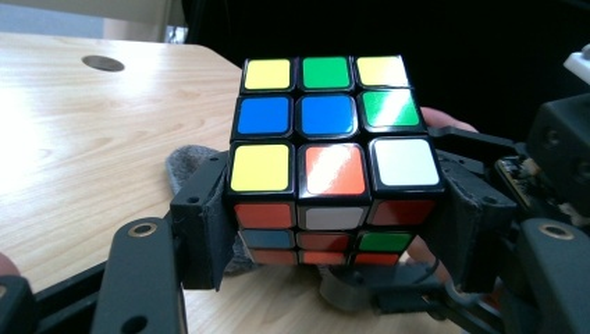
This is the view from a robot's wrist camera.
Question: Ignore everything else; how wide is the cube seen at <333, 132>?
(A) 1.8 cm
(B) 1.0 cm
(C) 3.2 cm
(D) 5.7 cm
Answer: D

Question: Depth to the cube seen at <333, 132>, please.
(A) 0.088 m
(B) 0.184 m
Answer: A

